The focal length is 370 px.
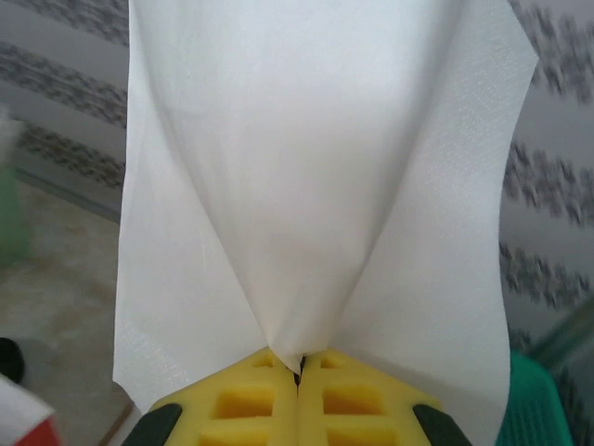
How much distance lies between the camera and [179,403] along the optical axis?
0.064m

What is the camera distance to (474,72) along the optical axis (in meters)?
0.109

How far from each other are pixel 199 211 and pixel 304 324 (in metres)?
0.049

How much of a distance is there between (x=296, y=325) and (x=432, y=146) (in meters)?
0.067

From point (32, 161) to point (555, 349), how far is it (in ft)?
3.282

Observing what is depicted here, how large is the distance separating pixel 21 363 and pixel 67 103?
0.433 meters

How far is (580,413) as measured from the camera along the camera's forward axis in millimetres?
498

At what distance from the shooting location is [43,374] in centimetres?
44.2

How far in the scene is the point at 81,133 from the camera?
0.651m

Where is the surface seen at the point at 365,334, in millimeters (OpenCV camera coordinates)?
(18, 28, 95)

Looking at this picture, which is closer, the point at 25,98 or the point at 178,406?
the point at 178,406

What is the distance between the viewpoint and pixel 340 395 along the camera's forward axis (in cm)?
7.1

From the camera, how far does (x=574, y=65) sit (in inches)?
15.66

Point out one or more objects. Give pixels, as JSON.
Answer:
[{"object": "white napkin", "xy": [306, 167]}]

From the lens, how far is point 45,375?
442 mm

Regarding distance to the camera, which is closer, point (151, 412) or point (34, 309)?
point (151, 412)

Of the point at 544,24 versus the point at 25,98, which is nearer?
the point at 544,24

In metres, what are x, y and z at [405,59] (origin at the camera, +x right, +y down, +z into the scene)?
(0.033, -0.052, 0.112)
